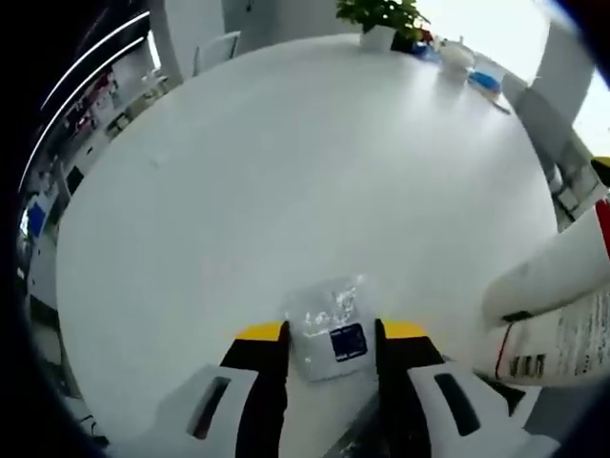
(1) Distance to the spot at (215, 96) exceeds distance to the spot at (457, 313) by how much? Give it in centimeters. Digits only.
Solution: 19
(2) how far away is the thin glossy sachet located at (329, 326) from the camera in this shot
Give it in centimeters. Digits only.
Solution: 11
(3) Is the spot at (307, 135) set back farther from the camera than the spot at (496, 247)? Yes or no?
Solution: yes
